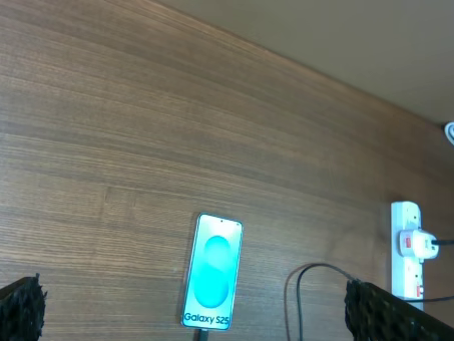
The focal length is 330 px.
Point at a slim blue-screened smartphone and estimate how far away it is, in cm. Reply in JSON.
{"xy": [212, 274], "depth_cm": 43.4}
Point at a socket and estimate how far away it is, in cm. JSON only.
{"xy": [406, 211], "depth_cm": 60.3}
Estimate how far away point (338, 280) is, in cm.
53.7
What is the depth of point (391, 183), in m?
0.64
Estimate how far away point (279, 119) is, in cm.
54.1
